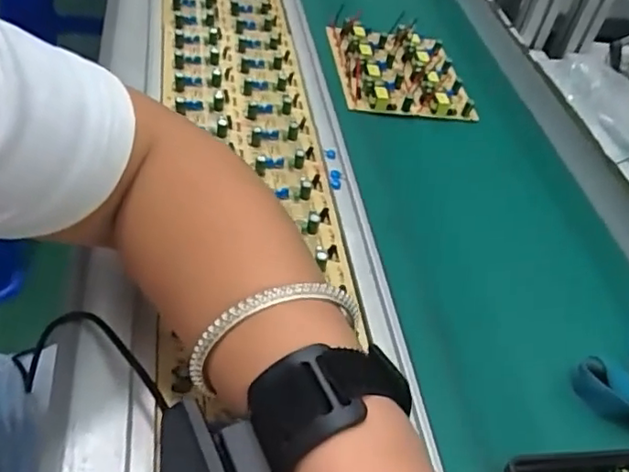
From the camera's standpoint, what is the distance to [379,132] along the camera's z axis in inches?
20.32

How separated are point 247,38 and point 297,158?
0.191 meters

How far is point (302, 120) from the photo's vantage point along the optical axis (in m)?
0.506

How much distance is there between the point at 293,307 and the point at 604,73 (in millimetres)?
698

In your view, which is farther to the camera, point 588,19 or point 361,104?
point 588,19

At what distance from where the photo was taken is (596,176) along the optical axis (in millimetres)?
463

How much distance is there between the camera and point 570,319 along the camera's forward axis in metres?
0.480

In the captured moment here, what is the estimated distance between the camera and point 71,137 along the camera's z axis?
254 mm

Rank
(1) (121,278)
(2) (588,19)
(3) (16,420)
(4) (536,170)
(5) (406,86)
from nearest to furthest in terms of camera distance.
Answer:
(1) (121,278) < (3) (16,420) < (4) (536,170) < (5) (406,86) < (2) (588,19)

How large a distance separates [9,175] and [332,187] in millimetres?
250

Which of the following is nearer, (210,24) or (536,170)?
(536,170)

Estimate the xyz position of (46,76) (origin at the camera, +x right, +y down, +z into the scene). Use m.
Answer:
(-0.108, -0.064, 0.252)

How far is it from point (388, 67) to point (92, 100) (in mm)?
349

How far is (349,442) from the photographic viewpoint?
0.605 feet

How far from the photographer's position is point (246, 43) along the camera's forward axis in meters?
0.578

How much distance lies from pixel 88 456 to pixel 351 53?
0.410 m

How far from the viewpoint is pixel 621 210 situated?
45.0 centimetres

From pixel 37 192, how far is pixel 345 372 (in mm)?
145

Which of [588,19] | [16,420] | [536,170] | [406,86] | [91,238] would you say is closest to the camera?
[91,238]

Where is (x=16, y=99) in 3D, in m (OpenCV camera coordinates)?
(-0.111, -0.051, 0.235)

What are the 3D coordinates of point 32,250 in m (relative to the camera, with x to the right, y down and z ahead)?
(-0.584, 0.032, 1.294)

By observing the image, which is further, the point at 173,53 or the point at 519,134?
the point at 173,53

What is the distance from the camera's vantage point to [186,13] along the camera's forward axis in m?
0.598
